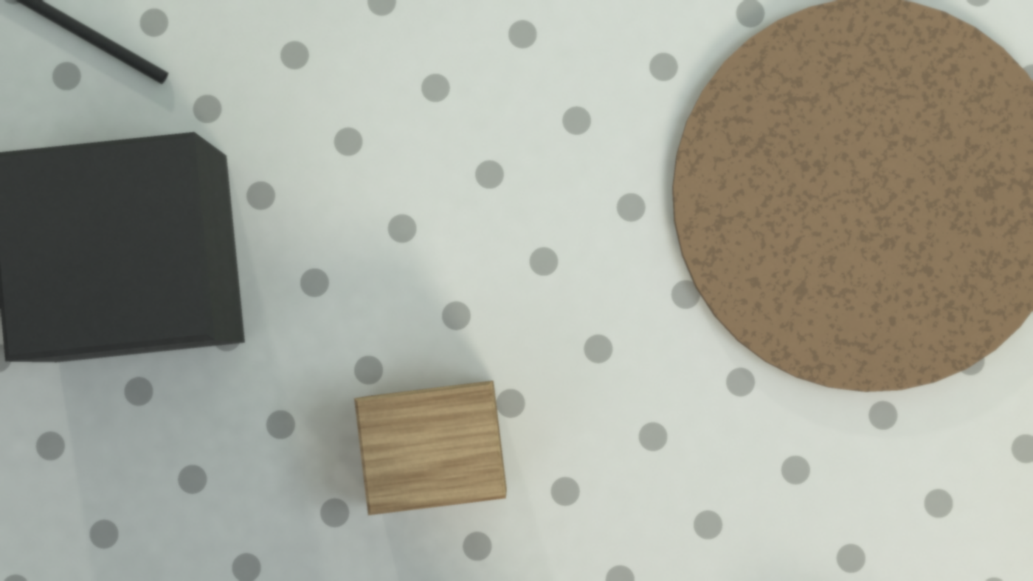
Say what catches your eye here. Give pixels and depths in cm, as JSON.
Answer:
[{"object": "coaster", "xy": [862, 195], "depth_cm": 38.9}]

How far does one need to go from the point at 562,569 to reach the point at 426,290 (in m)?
0.068

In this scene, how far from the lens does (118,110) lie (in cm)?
39.4

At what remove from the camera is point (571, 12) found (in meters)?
0.395

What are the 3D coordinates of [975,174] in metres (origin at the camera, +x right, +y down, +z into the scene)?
(0.100, -0.025, 0.389)

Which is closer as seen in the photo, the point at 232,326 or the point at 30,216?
the point at 30,216

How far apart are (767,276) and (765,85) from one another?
0.042m

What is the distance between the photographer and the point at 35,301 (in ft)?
1.149

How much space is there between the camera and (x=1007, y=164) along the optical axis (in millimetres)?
389

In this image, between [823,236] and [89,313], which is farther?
[823,236]

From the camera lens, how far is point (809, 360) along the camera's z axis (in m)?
0.387

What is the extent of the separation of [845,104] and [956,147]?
2.6cm

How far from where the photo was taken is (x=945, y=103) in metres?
0.389

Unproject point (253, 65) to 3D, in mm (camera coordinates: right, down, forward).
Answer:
(-58, -50, 394)

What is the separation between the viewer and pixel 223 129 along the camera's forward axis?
39.4 centimetres

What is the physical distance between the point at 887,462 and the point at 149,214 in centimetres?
16.7

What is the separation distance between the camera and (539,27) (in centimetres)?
39.4
